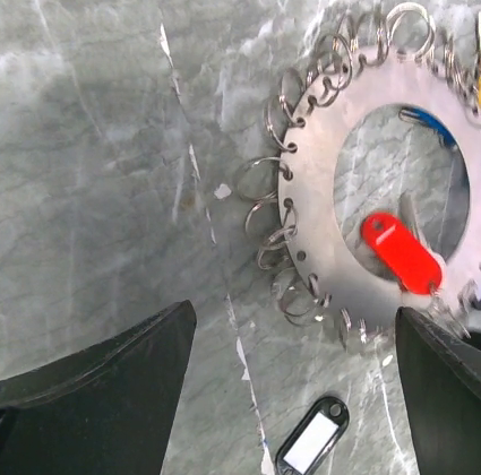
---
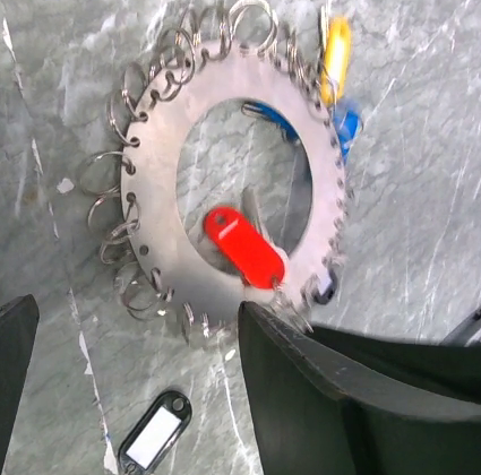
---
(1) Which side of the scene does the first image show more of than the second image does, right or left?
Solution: Left.
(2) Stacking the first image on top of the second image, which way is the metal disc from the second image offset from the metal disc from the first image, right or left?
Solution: Left.
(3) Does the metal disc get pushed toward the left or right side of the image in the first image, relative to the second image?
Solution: Right.
